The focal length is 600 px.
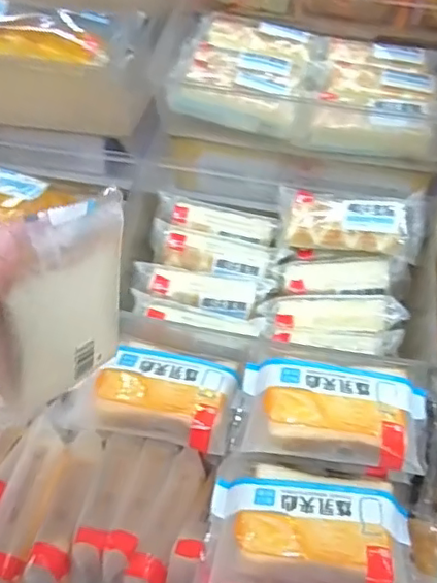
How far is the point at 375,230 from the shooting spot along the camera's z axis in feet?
1.932

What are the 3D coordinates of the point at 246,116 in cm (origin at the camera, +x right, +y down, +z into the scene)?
(2.8, -16.8, 58.9)

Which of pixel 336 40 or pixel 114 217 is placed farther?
pixel 336 40

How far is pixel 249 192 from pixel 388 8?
252 millimetres

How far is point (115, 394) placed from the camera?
478 millimetres

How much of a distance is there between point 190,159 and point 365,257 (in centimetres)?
20.6

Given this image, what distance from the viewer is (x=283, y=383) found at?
460mm

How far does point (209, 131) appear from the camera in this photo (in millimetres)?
605

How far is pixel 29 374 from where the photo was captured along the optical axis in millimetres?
376

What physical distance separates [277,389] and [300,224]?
21.3cm

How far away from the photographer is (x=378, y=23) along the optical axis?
67.9 cm

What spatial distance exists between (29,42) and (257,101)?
29.1 centimetres

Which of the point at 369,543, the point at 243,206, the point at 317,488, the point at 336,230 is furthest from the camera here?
the point at 243,206

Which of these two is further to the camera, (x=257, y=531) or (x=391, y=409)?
(x=391, y=409)

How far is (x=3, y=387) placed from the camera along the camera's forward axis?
0.372 metres

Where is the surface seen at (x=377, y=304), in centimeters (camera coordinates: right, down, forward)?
(15.3, 1.3, 57.1)

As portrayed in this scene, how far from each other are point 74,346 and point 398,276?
34.7cm

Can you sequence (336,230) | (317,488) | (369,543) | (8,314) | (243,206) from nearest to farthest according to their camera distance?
(8,314) < (369,543) < (317,488) < (336,230) < (243,206)

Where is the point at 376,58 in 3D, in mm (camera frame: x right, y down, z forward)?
(171, -251, 658)

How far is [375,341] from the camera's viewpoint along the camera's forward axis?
21.95 inches

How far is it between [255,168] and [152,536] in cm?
37.3

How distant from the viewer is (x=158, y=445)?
0.490m

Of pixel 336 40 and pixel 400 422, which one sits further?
pixel 336 40
